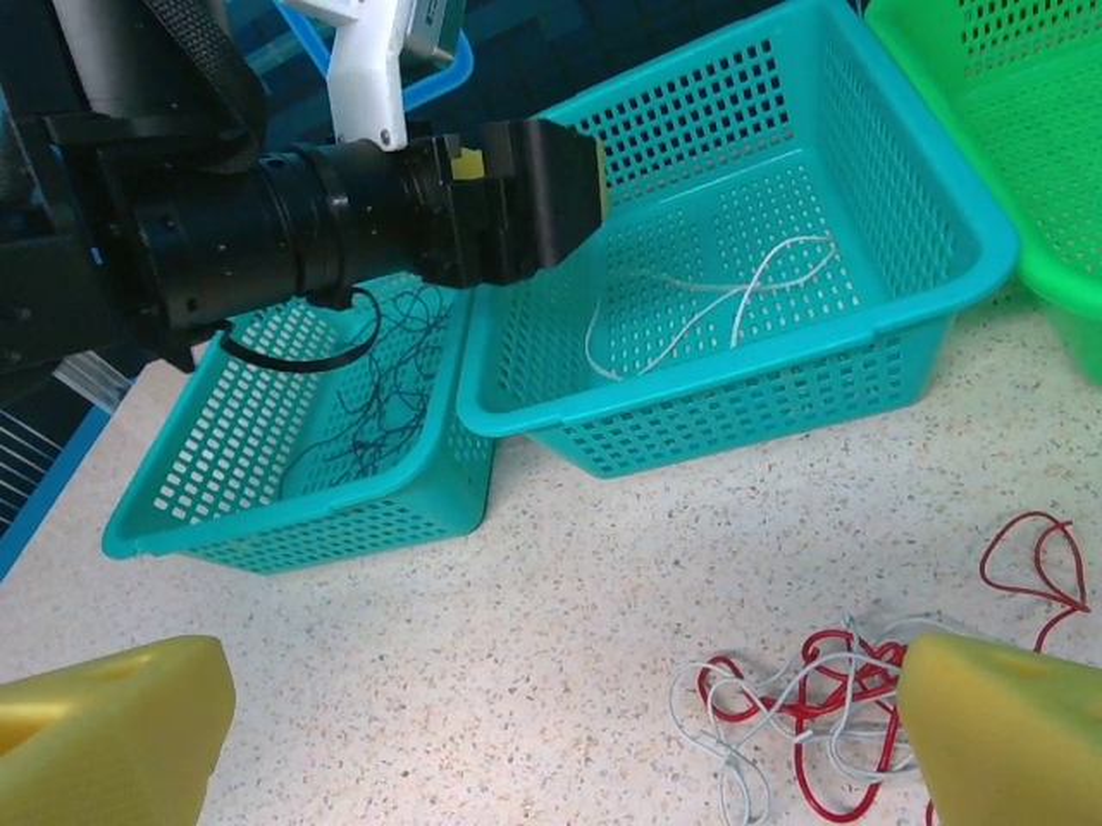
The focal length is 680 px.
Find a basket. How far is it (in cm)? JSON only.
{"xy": [779, 129], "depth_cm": 53.1}
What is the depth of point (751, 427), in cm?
36.2
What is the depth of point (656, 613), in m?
0.348
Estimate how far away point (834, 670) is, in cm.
29.4
